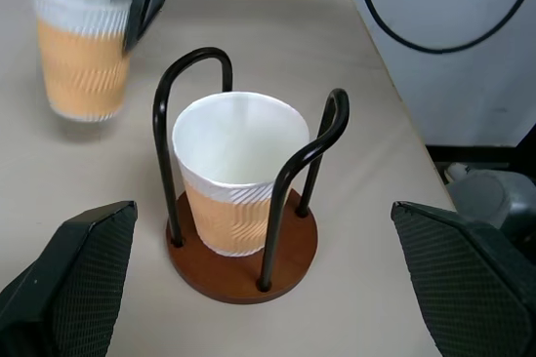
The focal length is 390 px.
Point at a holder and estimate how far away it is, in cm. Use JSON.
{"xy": [226, 279], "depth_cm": 24.8}
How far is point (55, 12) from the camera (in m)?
0.235
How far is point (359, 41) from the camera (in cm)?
43.3
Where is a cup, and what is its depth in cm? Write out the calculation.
Position in the image: (235, 138)
Edges: (198, 233), (258, 94)
Apparent span = √((258 - 198)² + (233 - 94)²) = 151 px
Physical span ≈ 9.4 cm
Depth = focal length × physical span / apparent span = 390 × 9.4 / 151 = 24.3 cm
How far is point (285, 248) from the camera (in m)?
0.263
